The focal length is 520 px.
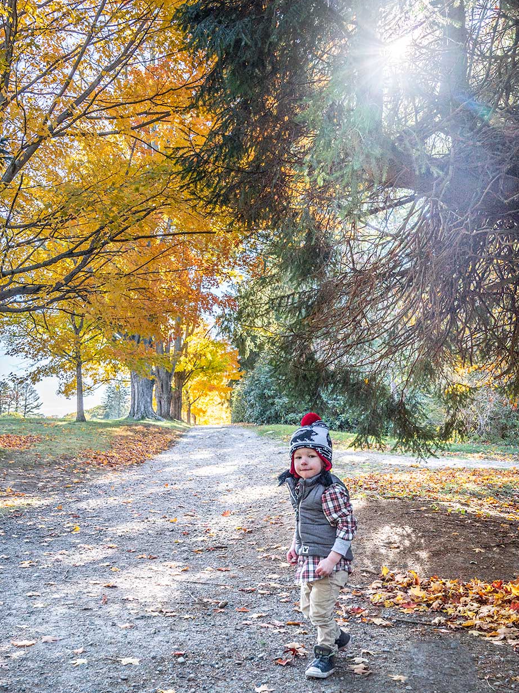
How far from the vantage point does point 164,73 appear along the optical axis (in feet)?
25.8

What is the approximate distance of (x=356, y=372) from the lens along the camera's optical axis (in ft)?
23.2

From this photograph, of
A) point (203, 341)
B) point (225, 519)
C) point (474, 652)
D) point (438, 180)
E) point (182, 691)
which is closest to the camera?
point (182, 691)

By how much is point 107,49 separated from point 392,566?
8.11 metres

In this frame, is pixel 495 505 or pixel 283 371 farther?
pixel 495 505

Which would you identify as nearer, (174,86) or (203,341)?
(174,86)

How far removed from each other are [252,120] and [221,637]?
190 inches

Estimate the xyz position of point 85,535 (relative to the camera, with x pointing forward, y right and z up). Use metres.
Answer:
(6.54, -2.23, -2.41)

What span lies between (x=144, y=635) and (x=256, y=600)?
1.17 meters

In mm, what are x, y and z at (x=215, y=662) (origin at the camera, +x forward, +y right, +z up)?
(3451, -297, -2093)

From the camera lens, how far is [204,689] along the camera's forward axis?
310 centimetres

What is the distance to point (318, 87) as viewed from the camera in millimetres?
4607

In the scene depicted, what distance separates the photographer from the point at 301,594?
11.5 feet

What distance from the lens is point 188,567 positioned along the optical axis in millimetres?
5540

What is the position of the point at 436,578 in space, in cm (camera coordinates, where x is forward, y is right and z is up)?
(508, 167, -221)

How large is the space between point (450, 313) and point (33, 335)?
15.9 m

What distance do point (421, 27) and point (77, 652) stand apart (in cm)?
543

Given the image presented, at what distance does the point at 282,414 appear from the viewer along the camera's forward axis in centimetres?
2533

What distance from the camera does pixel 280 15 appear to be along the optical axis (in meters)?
4.63

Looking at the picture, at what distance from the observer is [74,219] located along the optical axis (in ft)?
28.3

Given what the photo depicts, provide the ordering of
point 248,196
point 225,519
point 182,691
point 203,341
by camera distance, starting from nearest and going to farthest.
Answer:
point 182,691 < point 248,196 < point 225,519 < point 203,341

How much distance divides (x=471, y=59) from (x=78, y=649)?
5451mm
